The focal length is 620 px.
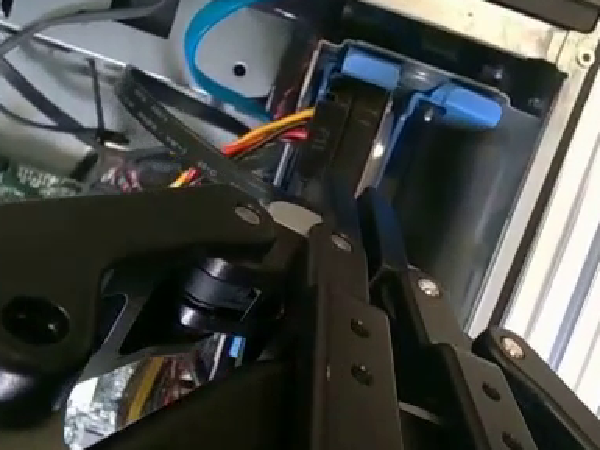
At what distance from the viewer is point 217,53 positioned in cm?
23.4

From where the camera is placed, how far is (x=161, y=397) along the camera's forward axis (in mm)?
270

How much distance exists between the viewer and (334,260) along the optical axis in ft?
0.38

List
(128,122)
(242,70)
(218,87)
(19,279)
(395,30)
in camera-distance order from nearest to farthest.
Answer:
(19,279) < (395,30) < (218,87) < (242,70) < (128,122)

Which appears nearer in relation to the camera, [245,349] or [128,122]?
[245,349]

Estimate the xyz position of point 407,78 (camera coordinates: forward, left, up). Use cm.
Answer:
(18.8, -3.3, 4.5)

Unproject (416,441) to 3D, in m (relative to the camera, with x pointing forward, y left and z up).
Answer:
(0.085, -0.016, -0.030)

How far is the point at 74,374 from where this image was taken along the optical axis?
0.07 metres

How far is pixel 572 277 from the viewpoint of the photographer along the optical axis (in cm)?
35.2

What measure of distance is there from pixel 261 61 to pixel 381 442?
186 mm

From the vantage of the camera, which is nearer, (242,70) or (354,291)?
(354,291)

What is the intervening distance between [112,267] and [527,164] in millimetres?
132

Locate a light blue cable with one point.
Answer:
(200, 28)

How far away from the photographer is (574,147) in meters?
0.34

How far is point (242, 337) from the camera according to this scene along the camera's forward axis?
0.359ft

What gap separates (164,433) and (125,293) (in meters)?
0.03

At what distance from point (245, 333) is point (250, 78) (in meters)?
0.15

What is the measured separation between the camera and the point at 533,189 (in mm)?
173
